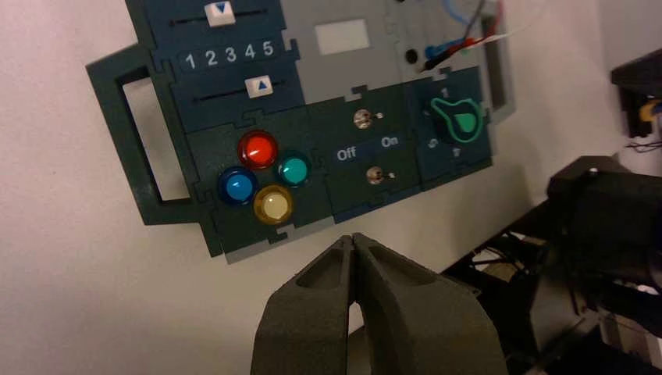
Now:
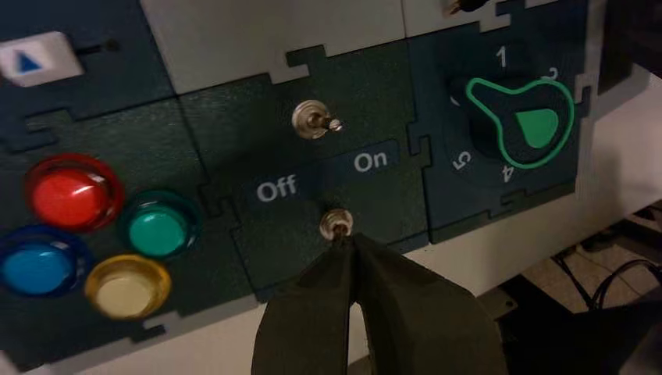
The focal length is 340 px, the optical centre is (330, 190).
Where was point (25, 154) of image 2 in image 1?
[241, 129]
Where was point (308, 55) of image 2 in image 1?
[361, 89]
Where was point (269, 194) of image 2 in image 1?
[343, 156]
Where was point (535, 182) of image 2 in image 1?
[471, 157]
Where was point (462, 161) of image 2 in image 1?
[433, 143]
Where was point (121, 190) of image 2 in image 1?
[277, 150]
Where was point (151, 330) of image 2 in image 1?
[281, 235]
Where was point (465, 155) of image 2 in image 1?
[434, 141]
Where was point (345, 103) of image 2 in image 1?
[377, 111]
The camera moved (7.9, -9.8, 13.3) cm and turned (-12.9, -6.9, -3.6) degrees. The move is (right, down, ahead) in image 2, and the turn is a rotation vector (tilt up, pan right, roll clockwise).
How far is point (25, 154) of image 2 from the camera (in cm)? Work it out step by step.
Same point in image 1: (241, 129)
Lens distortion: small
Corrected for the turn = (241, 129) rotated by (12.9, 6.9, 3.6) degrees = (286, 43)
Disparity in x = 286 - 25 = 261 px
Pixels from centre = 286 - 330 = -44 px
Depth = (focal length * move right - pixels from centre * move ahead) / disparity = (340 * 7.9 - (-44) * 13.3) / 261 = (2686 - (-585.2)) / 261 = 3271.2 / 261 = 12.5 cm
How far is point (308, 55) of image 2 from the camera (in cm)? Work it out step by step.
Same point in image 1: (361, 89)
Lens distortion: small
Corrected for the turn = (361, 89) rotated by (12.9, 6.9, 3.6) degrees = (418, -1)
Disparity in x = 418 - 308 = 110 px
Pixels from centre = 418 - 330 = 88 px
Depth = (focal length * move right - pixels from centre * move ahead) / disparity = (340 * 7.9 - 88 * 13.3) / 110 = (2686 - 1170.4) / 110 = 1515.6 / 110 = 13.8 cm
